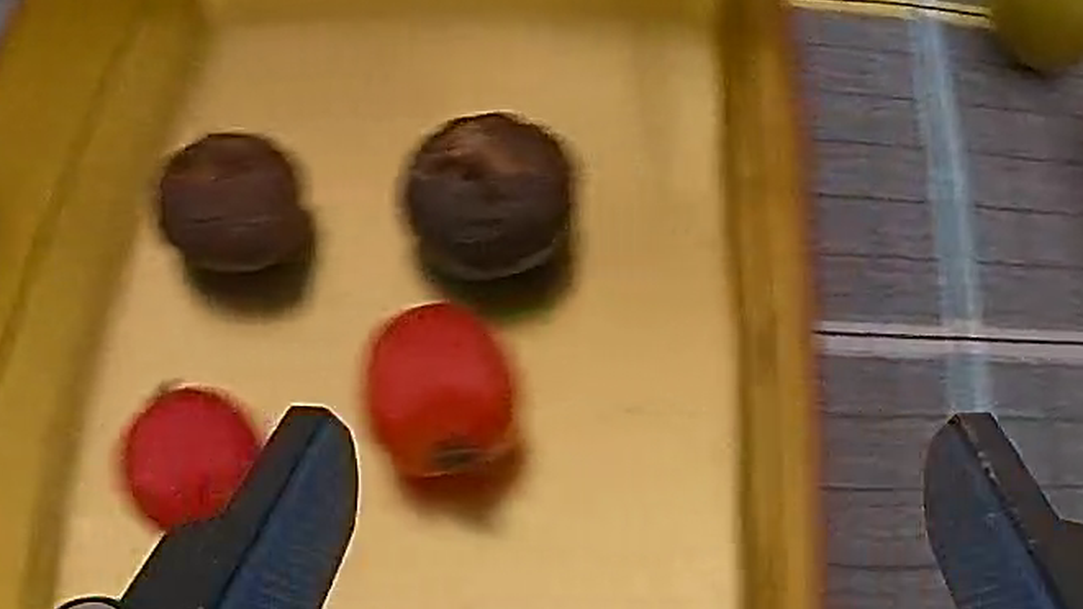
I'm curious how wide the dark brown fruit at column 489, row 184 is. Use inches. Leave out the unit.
1.4

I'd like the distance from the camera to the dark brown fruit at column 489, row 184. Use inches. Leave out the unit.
8.2

